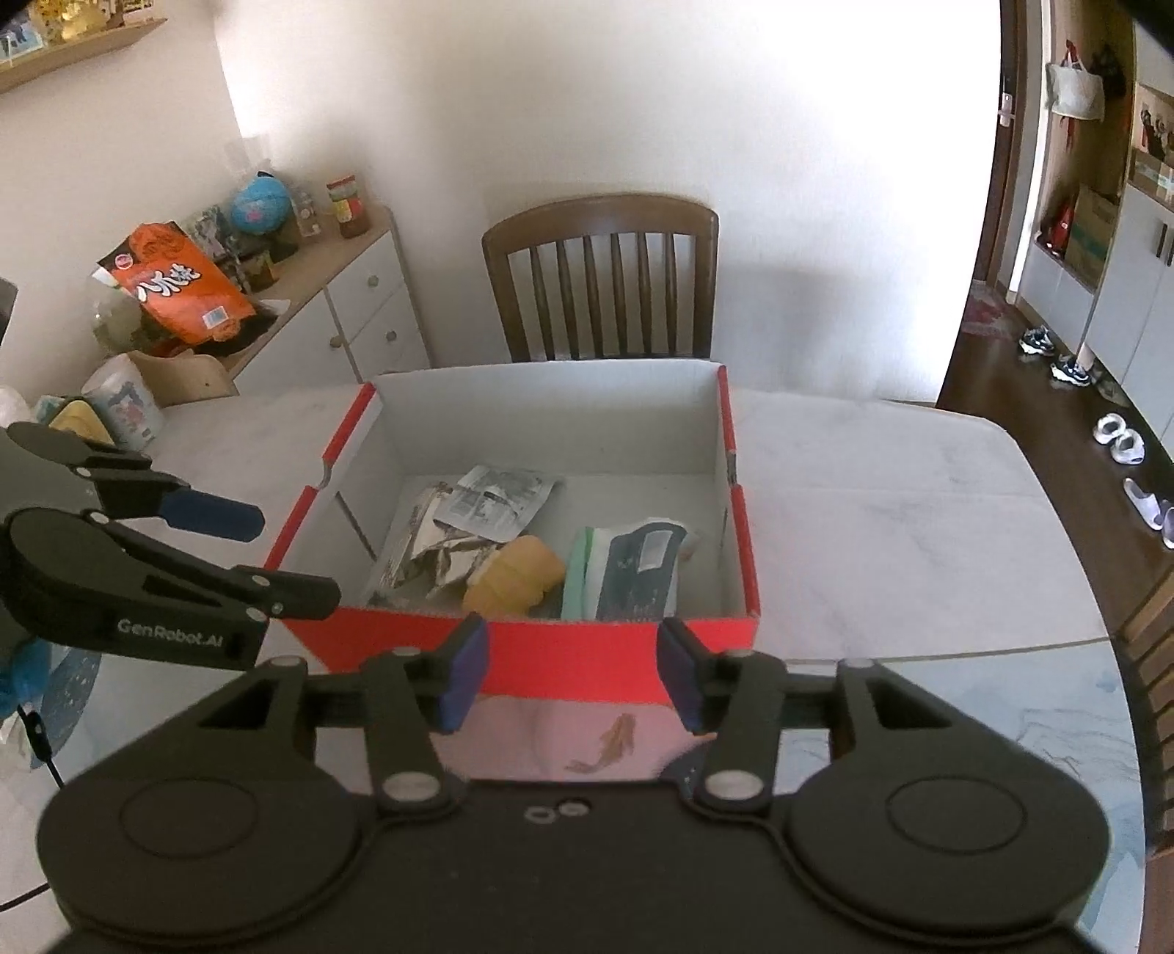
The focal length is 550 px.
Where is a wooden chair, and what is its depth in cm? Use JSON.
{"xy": [602, 272], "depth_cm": 104.6}
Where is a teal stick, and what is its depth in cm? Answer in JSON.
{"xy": [577, 573], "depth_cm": 35.2}
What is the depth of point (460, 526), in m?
0.378
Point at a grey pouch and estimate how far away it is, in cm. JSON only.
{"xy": [639, 573], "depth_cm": 32.3}
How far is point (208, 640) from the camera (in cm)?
12.3
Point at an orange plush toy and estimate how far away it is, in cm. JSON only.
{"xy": [518, 577], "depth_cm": 34.0}
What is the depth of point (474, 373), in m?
0.399
